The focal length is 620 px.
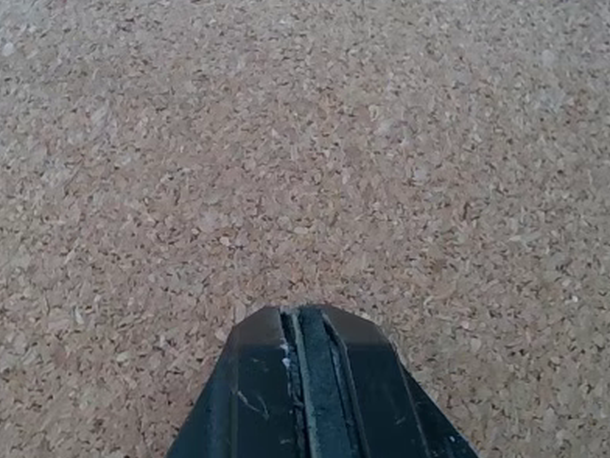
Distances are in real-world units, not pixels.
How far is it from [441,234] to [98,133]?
74mm

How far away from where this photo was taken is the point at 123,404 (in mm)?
98

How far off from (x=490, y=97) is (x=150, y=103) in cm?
7.5

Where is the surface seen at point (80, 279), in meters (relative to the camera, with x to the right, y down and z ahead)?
(-0.042, 0.009, 0.111)

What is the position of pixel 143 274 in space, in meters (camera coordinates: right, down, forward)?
(-0.030, 0.009, 0.112)

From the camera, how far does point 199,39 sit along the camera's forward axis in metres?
0.148

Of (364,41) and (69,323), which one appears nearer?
(69,323)

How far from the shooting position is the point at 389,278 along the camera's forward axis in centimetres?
11.4

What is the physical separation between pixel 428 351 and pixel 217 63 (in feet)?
0.268

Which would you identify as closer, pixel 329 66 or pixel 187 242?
pixel 187 242

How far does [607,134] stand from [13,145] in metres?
0.125

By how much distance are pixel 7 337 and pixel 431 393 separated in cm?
7.4

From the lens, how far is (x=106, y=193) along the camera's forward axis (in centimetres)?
12.2

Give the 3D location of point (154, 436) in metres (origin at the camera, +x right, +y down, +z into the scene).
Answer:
(-0.024, 0.034, 0.095)

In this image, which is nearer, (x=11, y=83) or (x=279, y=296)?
(x=279, y=296)

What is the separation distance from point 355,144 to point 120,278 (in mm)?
56

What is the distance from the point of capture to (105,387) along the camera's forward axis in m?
0.100

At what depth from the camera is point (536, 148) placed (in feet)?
0.435

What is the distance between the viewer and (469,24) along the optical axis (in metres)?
0.154

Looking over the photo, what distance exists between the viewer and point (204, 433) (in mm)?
70

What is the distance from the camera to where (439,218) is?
122 millimetres
